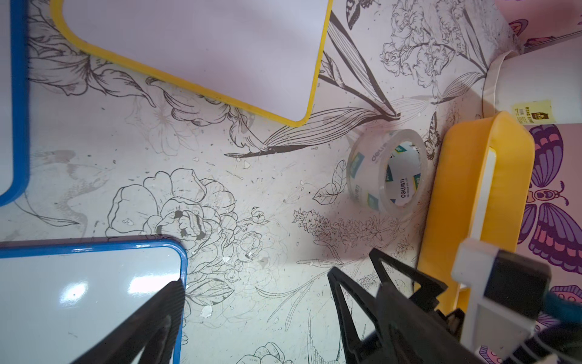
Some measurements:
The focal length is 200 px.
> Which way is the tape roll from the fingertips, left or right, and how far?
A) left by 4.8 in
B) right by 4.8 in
B)
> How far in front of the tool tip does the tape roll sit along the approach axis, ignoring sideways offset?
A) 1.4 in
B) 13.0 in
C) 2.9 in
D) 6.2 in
D)
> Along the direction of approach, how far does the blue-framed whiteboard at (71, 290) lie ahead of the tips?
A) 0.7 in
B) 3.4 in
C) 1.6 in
C)
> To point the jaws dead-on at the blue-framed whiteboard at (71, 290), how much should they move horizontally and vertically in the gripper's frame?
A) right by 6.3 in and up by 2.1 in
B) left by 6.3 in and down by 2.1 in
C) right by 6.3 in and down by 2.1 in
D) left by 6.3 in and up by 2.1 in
B)
